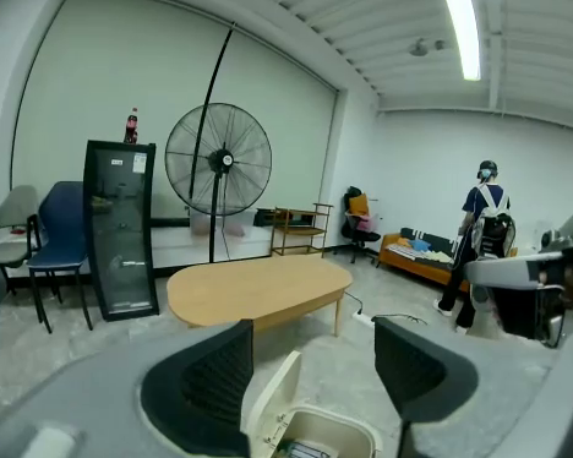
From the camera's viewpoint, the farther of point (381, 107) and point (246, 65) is point (381, 107).
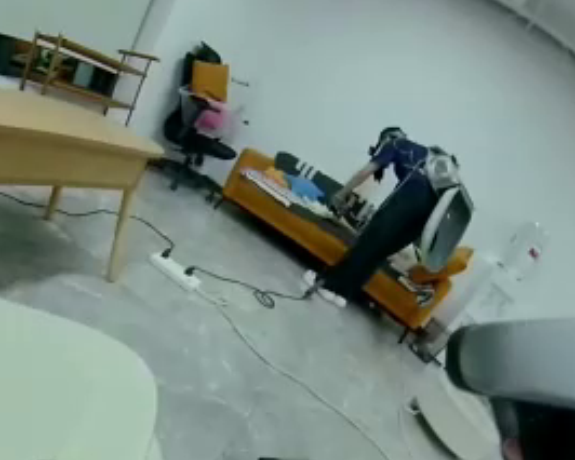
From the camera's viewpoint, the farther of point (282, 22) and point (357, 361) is point (282, 22).
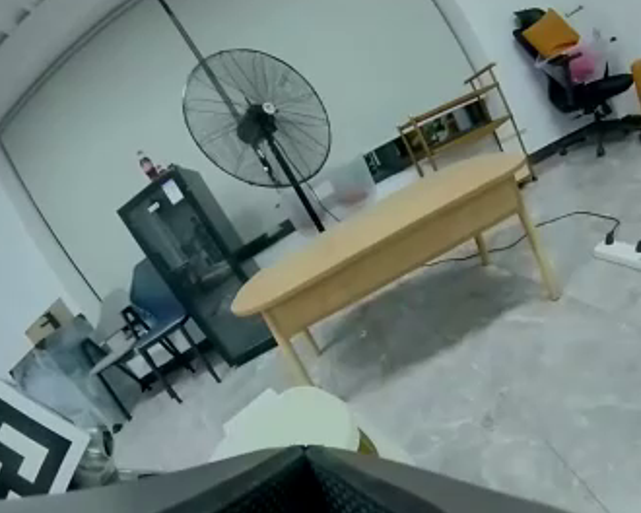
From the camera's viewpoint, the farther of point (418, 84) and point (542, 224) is point (418, 84).
